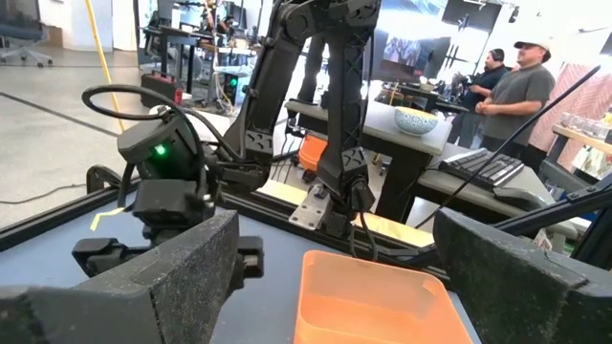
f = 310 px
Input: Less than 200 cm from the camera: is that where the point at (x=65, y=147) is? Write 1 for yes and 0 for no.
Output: 0
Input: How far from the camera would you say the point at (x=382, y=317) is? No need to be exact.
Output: 40 cm.
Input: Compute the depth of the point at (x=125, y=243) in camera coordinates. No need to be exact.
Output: 44 cm.
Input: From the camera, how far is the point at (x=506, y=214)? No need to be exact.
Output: 72 cm.
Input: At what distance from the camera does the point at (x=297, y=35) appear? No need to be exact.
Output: 39 cm.
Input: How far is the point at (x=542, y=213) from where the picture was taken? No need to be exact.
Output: 43 cm.
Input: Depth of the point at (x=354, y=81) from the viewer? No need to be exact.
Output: 42 cm.
